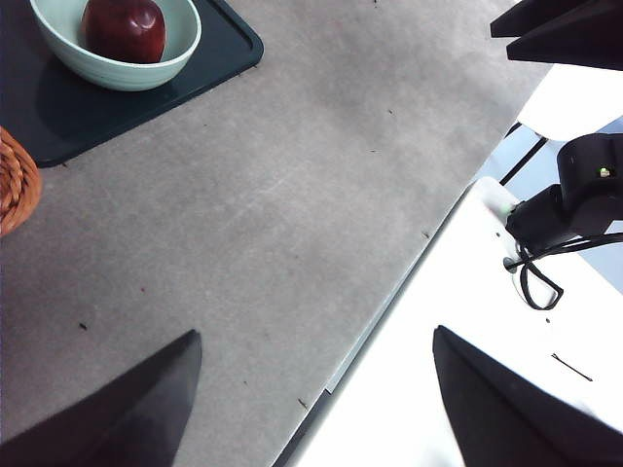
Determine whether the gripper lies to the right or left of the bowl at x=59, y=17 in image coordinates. right
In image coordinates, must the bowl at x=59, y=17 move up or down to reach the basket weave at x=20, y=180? down
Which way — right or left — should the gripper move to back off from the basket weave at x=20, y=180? right
